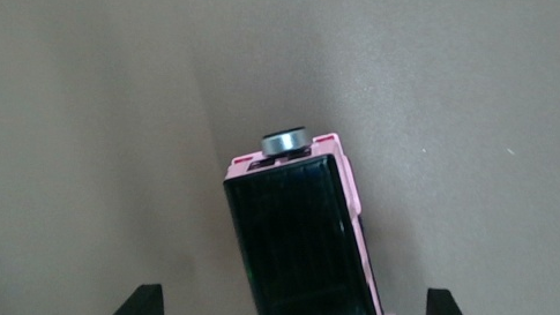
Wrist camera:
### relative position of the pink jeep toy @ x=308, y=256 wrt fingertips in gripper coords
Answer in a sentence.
I'd say 4 millimetres right, 17 millimetres up and 1 millimetre back.

